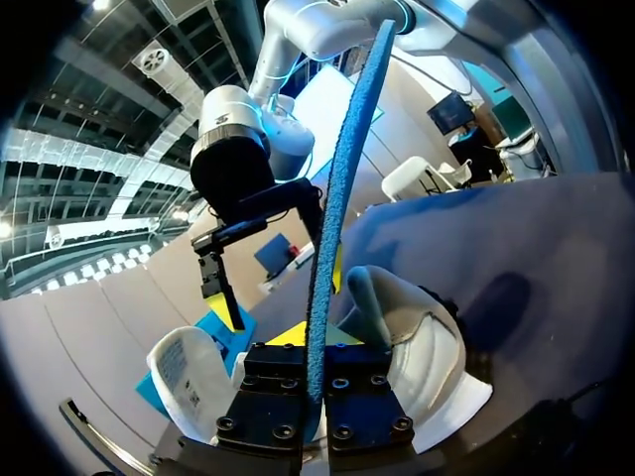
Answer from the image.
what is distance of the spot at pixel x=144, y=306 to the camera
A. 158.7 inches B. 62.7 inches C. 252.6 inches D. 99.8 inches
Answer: B.
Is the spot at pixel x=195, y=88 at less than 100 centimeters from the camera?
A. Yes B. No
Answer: B.
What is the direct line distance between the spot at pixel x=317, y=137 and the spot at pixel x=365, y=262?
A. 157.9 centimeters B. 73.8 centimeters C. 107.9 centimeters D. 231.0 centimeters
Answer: A.
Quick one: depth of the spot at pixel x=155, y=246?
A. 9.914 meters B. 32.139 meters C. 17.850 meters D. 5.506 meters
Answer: D.
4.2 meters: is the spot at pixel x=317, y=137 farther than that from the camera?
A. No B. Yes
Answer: A.
